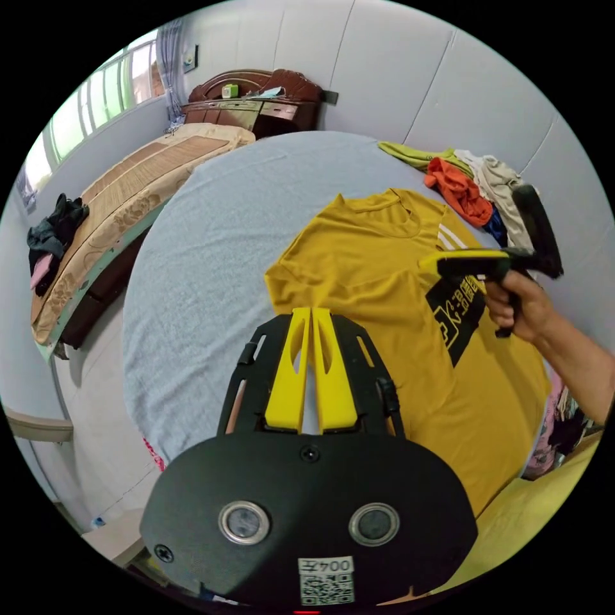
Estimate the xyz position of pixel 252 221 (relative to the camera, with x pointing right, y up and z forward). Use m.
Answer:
(-0.109, 0.169, 0.296)

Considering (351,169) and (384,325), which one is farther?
(351,169)

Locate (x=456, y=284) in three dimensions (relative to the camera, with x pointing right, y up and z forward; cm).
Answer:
(31.5, 6.4, 31.4)

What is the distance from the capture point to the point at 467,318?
28.9 cm

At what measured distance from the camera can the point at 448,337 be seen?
0.27 metres

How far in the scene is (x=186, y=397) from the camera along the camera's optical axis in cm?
18.4

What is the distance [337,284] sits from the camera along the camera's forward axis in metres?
0.26

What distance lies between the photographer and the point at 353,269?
281mm

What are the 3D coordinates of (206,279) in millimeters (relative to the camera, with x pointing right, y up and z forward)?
(-159, 51, 245)

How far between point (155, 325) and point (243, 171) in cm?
41.8

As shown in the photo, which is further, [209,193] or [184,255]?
[209,193]

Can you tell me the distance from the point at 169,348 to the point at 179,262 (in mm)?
145

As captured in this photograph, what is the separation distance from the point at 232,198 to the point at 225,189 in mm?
48

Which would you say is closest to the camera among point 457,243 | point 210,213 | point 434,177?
point 210,213

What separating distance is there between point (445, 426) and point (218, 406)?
342 millimetres

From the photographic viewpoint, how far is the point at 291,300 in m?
0.24

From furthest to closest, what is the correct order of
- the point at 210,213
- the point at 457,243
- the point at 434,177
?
the point at 434,177
the point at 457,243
the point at 210,213

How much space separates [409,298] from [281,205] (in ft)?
0.98

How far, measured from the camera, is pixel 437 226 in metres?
0.38

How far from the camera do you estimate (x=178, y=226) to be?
0.900ft

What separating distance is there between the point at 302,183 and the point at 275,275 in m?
0.28

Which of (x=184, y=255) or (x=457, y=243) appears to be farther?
(x=457, y=243)

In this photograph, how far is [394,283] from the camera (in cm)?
28.4
